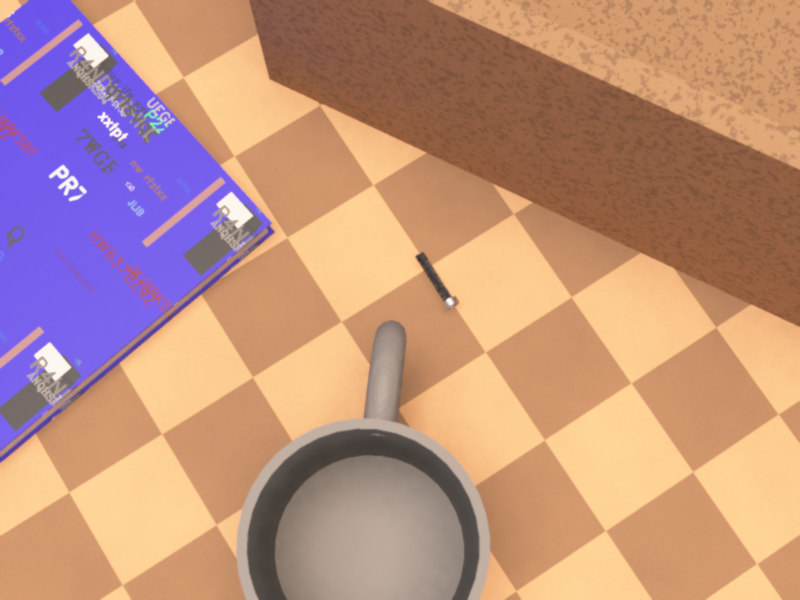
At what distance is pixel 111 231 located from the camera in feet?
1.410

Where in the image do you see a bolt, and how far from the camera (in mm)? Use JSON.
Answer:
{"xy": [437, 282], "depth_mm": 434}

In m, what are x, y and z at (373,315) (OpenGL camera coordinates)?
(-0.010, -0.006, -0.436)

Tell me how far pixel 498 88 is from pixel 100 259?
160mm

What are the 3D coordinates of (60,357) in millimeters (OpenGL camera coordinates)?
(-120, -20, -419)

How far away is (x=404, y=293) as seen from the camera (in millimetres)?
438

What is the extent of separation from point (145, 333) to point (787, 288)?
0.746ft

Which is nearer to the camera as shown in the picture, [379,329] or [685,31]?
[379,329]

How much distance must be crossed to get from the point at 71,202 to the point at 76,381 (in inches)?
2.61

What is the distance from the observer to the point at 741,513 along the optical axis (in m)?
0.420

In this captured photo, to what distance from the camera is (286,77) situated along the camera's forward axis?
446 millimetres

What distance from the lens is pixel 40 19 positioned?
449 mm

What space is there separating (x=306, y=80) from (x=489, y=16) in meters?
0.122

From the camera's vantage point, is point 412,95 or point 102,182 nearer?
point 412,95

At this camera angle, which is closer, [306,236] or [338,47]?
[338,47]

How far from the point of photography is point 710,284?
1.437 ft

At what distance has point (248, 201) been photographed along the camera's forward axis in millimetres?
433

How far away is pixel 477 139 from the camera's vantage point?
1.356 ft
